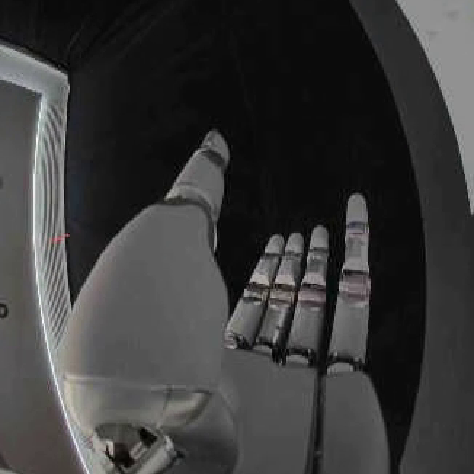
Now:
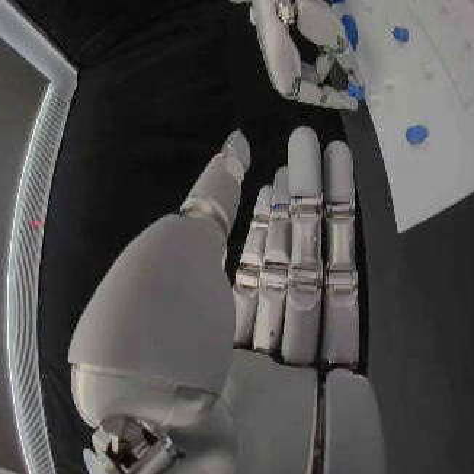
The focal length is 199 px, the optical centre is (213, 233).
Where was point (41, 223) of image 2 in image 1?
[62, 236]
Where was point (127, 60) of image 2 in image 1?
[114, 45]
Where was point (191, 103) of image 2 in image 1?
[190, 71]
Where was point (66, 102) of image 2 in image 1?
[62, 109]
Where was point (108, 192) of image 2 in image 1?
[119, 190]
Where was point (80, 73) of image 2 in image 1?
[70, 74]
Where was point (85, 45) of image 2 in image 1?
[68, 46]
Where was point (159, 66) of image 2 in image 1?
[148, 40]
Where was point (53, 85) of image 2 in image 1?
[45, 97]
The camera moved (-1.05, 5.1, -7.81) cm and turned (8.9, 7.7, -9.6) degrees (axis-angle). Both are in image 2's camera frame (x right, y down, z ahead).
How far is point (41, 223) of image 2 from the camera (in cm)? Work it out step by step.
Same point in image 1: (62, 236)
Lens distortion: too large to triangulate
Depth ≈ 107.8 cm
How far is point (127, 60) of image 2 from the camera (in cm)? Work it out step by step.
Same point in image 1: (114, 45)
Lens distortion: too large to triangulate
Depth ≈ 108.3 cm
